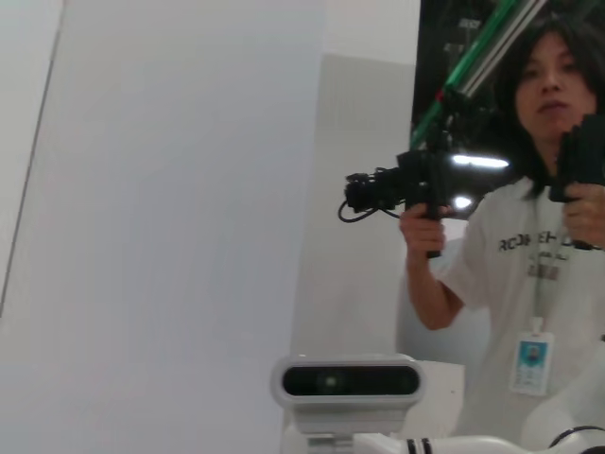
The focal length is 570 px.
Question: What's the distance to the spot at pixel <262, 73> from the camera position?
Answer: 849 millimeters

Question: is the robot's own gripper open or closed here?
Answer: i can't tell, since no fingers or jaws of the camera's own gripper are clearly in view.

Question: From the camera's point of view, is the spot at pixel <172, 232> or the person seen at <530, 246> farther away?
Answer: the person seen at <530, 246>

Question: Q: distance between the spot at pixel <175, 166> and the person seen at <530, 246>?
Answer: 678 millimeters

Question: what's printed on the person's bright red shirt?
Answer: the shirt is actually white, with dark lettering across the chest that's partly blocked.

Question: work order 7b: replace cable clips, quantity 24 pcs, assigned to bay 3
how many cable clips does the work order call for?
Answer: 24 pcs

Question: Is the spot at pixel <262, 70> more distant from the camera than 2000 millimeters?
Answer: no

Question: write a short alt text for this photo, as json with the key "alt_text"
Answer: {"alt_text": "a blurry view past a white device with a dark rounded front, with pale panels behind it and someone on the right"}

